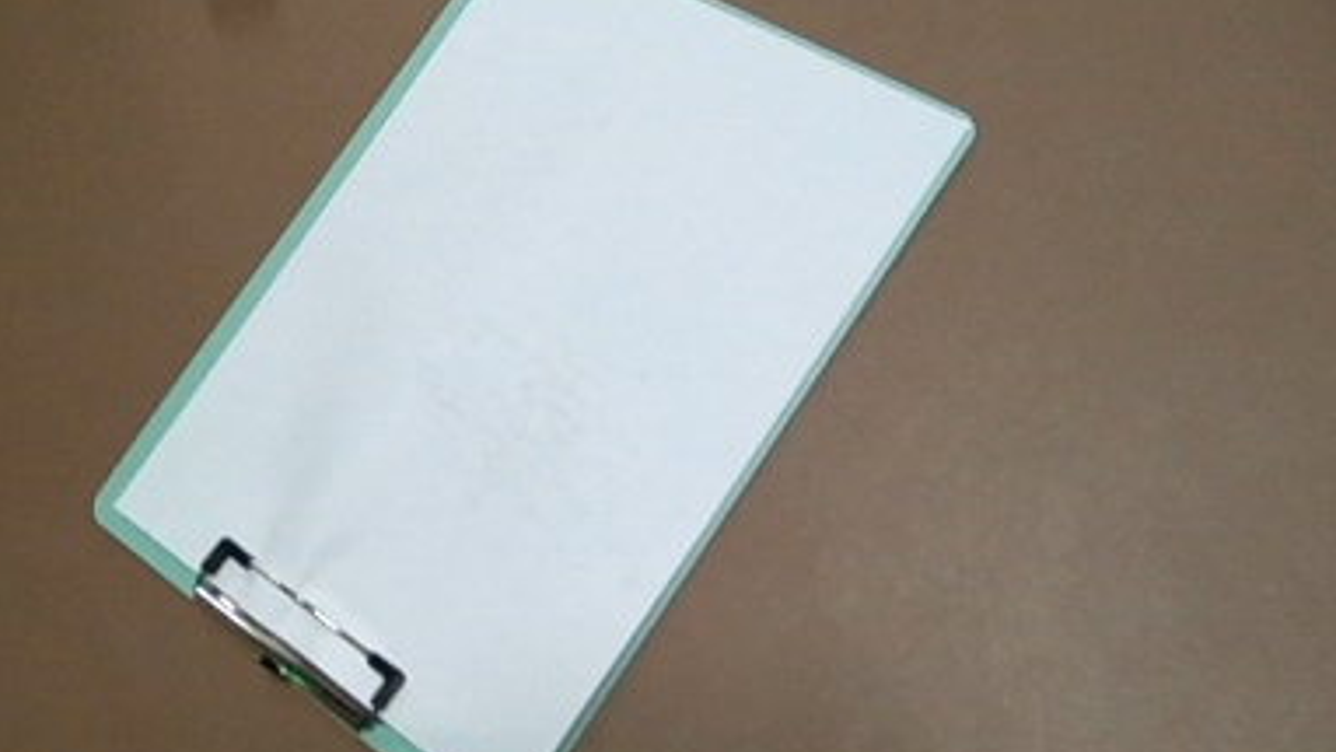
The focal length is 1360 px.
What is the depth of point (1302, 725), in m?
0.404
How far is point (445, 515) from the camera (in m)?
0.501
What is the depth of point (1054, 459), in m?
0.449
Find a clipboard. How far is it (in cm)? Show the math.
Pixel: (459, 438)
Endpoints: (297, 680), (736, 14)
Apparent size = √((736 − 297)² + (680 − 14)²) = 798 px
Physical size ≈ 30.4 cm
Distance = focal length × physical size ÷ apparent size = 1360 × 30.4 ÷ 798 = 51.8 cm
